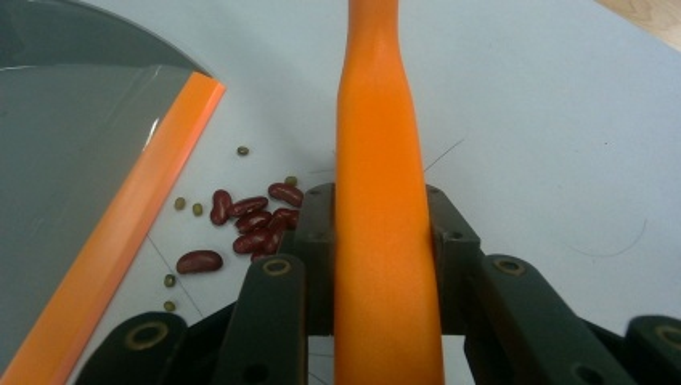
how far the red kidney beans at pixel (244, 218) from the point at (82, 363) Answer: 3.0 inches.
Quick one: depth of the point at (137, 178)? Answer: 6.0 inches.
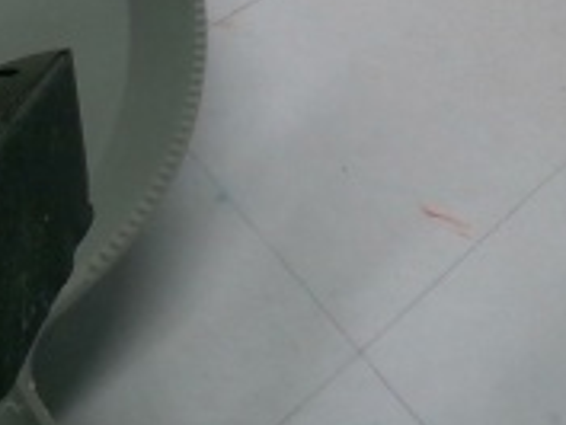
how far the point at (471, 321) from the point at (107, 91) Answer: 4.3 inches.
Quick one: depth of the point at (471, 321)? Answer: 6.6 inches.
